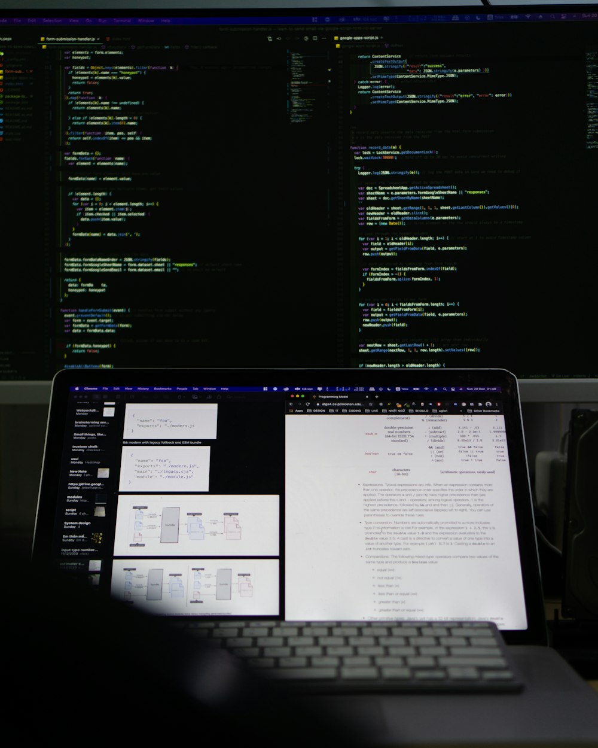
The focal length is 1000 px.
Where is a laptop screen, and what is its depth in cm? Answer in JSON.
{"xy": [293, 493], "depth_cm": 59.3}
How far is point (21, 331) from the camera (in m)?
0.718
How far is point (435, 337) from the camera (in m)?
0.714
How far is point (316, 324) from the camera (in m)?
0.718
